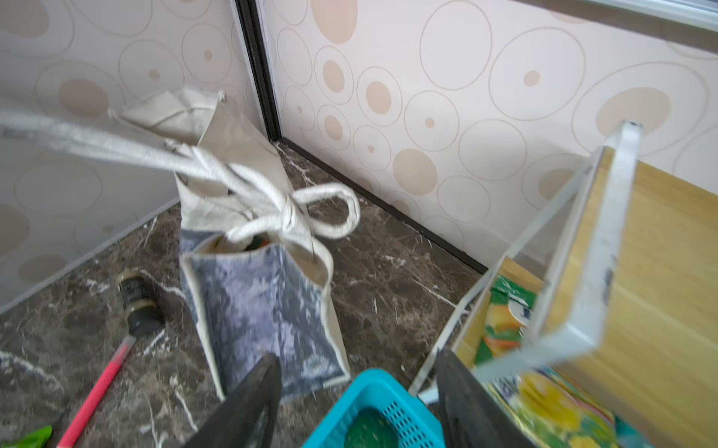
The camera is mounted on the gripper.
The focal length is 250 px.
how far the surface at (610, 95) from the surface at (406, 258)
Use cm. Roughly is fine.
Straight line: 37 centimeters.
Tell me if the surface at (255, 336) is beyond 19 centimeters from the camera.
Yes
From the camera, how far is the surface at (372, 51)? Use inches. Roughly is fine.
Maybe 17 inches.
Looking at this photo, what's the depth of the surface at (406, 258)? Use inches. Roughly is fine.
I'd estimate 21 inches.
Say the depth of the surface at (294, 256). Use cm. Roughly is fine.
Its depth is about 22 centimeters.
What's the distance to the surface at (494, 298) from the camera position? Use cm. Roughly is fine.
It's about 30 centimeters away.
